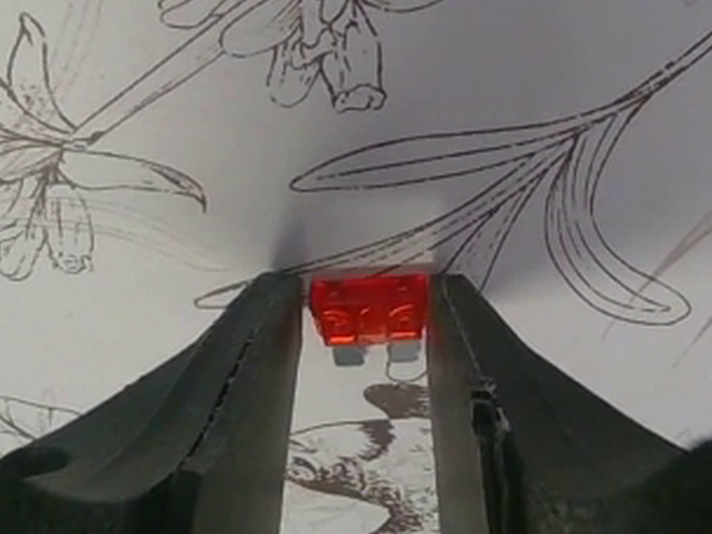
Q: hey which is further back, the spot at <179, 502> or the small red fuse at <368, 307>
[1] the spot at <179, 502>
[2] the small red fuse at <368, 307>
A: 2
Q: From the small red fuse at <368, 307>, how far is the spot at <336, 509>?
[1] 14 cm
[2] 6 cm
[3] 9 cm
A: 2
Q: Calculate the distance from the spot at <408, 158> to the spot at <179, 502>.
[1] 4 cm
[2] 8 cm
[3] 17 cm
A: 2
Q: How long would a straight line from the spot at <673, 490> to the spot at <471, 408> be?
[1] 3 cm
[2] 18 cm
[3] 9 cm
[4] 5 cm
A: 4
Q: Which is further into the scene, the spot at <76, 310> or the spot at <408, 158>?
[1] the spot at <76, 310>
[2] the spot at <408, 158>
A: 1
